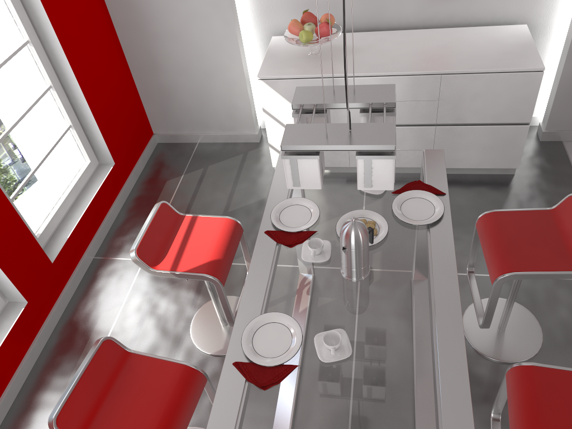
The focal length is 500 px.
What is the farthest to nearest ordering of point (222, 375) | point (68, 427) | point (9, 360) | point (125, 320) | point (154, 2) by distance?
point (154, 2)
point (125, 320)
point (9, 360)
point (68, 427)
point (222, 375)

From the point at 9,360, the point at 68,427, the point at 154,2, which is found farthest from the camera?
the point at 154,2

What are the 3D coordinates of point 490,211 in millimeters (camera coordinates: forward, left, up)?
(2406, -991, 12)

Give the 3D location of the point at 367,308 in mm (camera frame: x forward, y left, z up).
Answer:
(1781, -292, -338)

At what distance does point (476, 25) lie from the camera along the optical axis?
3.56 metres

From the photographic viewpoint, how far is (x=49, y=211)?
3.28 metres

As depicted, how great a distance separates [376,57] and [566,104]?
1.51 m

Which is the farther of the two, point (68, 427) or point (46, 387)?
point (46, 387)

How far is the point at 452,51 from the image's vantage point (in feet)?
10.7

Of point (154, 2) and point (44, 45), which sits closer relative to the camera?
point (44, 45)

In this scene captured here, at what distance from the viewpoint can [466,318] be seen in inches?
111

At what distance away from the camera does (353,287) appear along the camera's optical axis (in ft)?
6.09

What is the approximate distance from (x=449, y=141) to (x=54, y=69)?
8.97 feet

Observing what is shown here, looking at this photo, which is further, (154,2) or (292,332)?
(154,2)

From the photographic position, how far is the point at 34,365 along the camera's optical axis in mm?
2960

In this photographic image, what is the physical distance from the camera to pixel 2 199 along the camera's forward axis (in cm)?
271

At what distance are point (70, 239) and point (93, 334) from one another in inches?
26.5

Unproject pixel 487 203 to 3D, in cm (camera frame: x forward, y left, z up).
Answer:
(347, -141, 8)

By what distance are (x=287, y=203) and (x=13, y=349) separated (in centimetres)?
186

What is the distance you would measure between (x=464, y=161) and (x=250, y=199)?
1.60 m

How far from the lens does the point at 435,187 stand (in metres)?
2.19

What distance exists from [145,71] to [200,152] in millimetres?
794

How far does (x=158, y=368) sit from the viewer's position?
200cm
